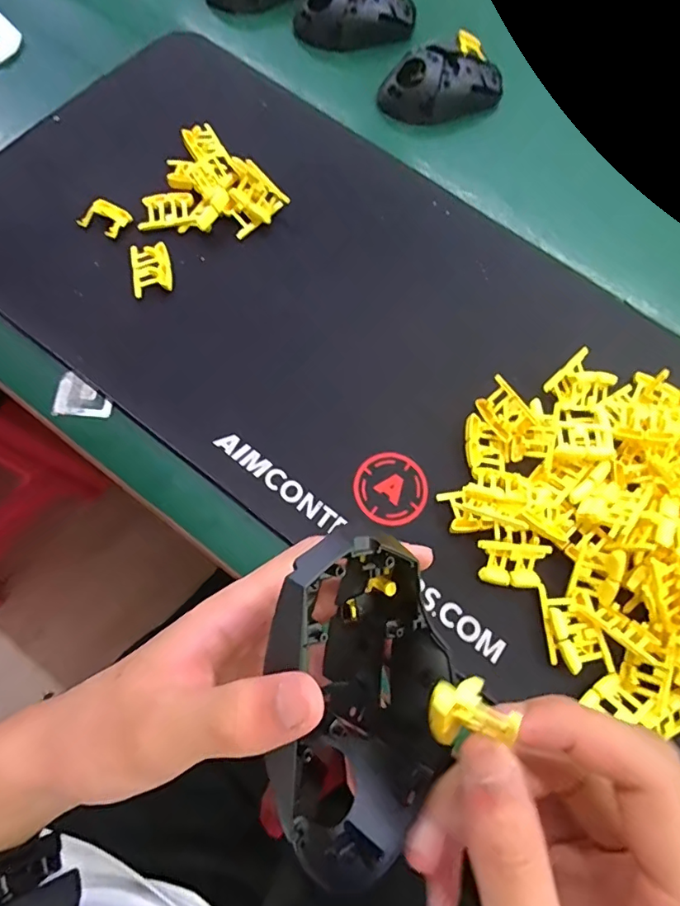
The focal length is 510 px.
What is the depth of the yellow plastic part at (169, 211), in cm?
37.8
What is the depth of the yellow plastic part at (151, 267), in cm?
36.2
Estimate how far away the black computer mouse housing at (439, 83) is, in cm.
45.0
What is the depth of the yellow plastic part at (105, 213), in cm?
37.3
